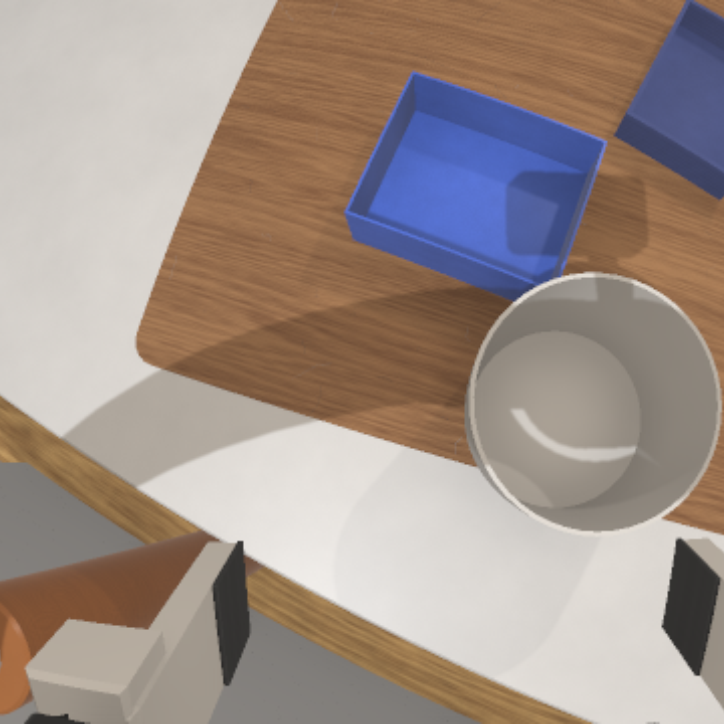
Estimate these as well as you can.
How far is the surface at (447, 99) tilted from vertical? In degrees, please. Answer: 0
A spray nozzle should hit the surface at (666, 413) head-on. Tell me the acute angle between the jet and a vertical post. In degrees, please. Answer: 87
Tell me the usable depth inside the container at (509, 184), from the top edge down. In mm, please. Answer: 44
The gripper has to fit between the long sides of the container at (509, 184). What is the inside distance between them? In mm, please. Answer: 97
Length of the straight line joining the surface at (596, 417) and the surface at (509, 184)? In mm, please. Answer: 153
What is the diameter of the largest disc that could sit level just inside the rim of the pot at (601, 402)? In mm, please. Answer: 112
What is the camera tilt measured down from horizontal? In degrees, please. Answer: 79
